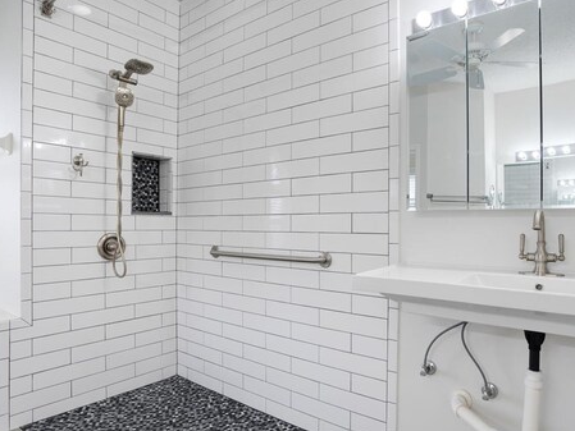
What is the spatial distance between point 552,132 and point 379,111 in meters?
0.75

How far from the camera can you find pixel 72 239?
8.18 feet

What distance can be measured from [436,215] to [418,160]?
10.4 inches

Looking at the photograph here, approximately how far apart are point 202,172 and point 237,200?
0.41 m

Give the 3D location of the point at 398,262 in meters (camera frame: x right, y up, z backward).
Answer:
(0.52, -0.22, -1.81)

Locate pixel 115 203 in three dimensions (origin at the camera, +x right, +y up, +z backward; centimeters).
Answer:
(-110, 7, -268)

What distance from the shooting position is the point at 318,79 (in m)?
2.14

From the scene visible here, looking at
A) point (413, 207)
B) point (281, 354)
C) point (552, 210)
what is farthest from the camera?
point (281, 354)

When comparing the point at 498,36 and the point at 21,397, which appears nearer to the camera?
the point at 498,36

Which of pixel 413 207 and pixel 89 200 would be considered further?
pixel 89 200

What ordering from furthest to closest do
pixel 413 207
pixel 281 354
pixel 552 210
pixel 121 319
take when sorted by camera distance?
pixel 121 319 → pixel 281 354 → pixel 413 207 → pixel 552 210

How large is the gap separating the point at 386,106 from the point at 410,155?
27 centimetres

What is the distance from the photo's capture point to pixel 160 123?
2.92m

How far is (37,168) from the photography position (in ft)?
7.80

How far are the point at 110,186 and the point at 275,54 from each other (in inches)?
52.5

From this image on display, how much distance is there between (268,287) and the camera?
235 centimetres

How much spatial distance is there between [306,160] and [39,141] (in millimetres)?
1519

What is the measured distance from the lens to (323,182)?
82.4 inches

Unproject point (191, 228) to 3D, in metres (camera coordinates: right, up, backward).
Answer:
(-0.66, -0.09, -2.86)

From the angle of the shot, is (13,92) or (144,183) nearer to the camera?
(13,92)

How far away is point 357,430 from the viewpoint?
1.91m

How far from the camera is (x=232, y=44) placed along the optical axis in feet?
8.60

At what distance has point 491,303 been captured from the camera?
1182 millimetres
